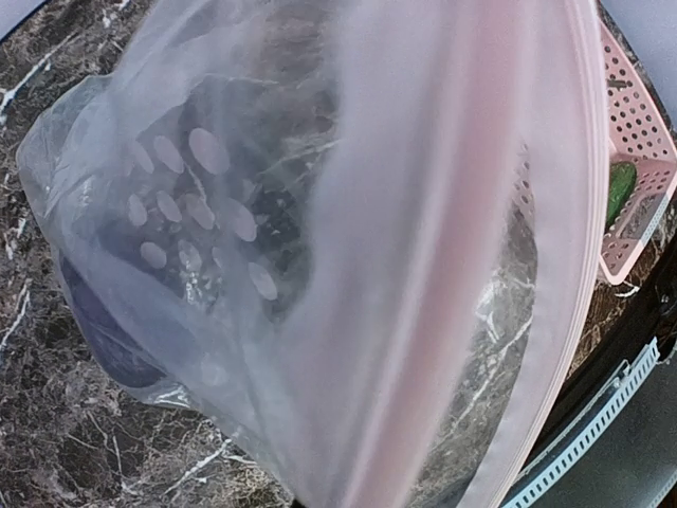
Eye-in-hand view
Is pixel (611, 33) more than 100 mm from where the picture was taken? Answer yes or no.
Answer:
Yes
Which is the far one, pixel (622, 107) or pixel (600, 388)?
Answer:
Pixel (600, 388)
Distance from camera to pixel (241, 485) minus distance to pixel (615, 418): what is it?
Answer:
-56 mm
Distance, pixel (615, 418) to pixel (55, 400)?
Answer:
662 mm
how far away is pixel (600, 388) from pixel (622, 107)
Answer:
337 mm
